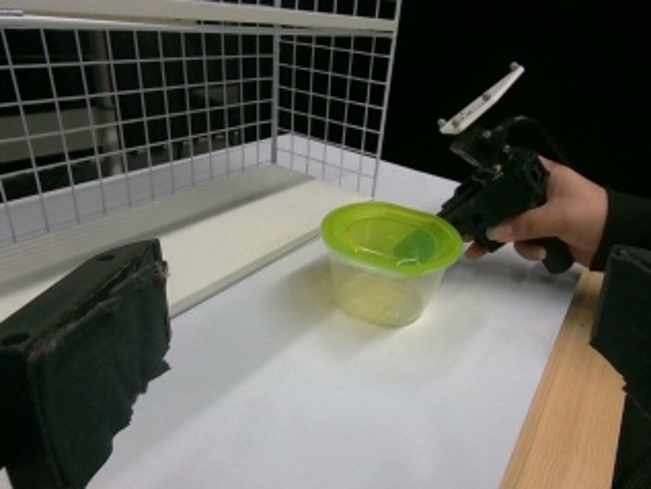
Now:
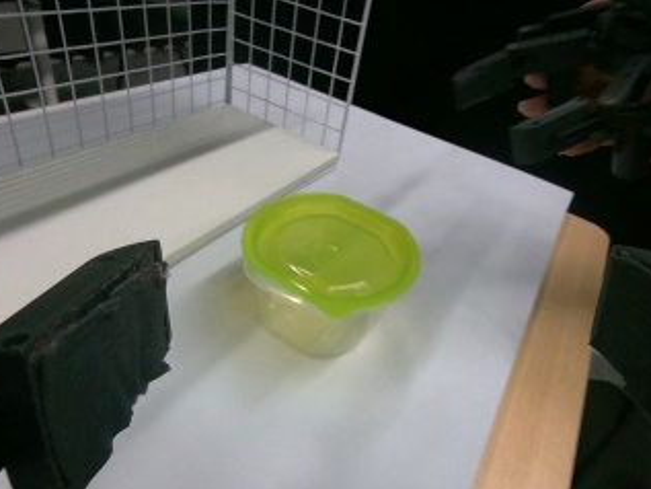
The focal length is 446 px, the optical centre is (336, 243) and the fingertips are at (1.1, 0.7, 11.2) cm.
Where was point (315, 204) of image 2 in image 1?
[368, 210]
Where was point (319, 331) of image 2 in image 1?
[386, 308]
